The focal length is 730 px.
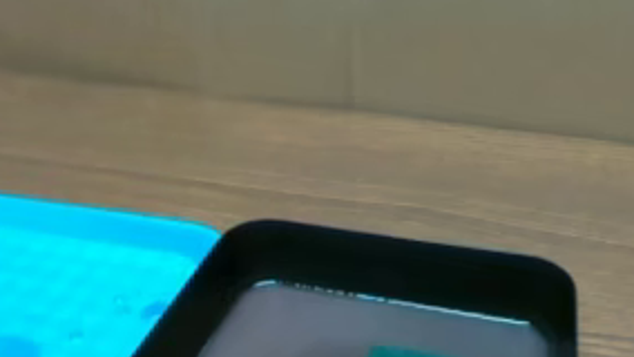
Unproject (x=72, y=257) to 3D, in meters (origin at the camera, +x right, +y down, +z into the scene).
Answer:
(-0.146, 0.047, 0.455)

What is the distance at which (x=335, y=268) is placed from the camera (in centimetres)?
40.8

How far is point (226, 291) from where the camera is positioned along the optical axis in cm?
40.5

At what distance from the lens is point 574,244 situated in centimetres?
45.8

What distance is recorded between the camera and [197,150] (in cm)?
59.2

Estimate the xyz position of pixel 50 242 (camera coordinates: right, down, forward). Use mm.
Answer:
(-164, 39, 470)

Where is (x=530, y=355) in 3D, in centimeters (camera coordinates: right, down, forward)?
(10.9, 9.0, 36.4)

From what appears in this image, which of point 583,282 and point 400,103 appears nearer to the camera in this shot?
point 583,282

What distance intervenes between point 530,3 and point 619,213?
18.5 cm

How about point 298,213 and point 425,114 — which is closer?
point 298,213

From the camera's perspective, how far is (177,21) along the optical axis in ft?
2.213

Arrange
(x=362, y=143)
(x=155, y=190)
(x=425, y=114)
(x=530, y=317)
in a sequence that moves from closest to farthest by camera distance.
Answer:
1. (x=530, y=317)
2. (x=155, y=190)
3. (x=362, y=143)
4. (x=425, y=114)

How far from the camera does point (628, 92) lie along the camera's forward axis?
0.575 m

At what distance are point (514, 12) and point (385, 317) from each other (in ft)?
0.982

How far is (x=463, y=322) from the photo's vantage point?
1.276 feet

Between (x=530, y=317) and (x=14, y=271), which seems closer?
(x=530, y=317)

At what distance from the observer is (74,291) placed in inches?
16.73

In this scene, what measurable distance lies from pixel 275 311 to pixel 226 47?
0.336 m

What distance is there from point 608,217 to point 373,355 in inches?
9.55

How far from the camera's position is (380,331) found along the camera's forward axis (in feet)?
1.269

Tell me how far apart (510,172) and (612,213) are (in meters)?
0.086

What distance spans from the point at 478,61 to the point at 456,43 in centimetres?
2.4

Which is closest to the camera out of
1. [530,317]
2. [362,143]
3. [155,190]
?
[530,317]
